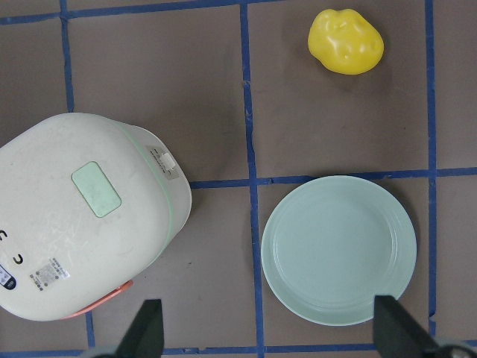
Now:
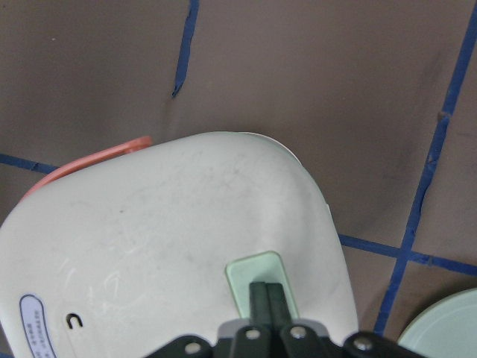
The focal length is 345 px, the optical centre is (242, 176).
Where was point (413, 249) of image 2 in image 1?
[257, 176]
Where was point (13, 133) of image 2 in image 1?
out of view
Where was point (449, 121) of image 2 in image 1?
[249, 85]
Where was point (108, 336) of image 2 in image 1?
[21, 236]
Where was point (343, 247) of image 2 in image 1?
[212, 188]
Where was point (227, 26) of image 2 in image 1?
[92, 64]
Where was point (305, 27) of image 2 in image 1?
[141, 52]
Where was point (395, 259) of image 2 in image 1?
[248, 187]
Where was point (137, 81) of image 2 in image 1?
[43, 116]
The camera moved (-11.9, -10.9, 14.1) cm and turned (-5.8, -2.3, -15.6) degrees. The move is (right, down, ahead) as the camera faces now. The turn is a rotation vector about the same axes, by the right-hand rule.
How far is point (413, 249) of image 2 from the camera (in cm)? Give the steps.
In image 1: (257, 176)
Lens distortion: small
Without the rotation = (257, 176) rotated by (5.8, 2.3, 15.6) degrees = (275, 147)
Shift in x = 275 − 413 = -138 px
Pixels from centre = 275 − 242 = 33 px
Depth = (focal length × move right − pixels from centre × move ahead) / shift = (345 × (-11.9) − 33 × 14.1) / (-138) = (-4105.5 − 465.3) / (-138) = -4570.8 / (-138) = 33.1 cm
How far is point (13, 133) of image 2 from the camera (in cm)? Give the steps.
In image 1: out of view, so can't triangulate
Depth by eye ≈ 36.1 cm
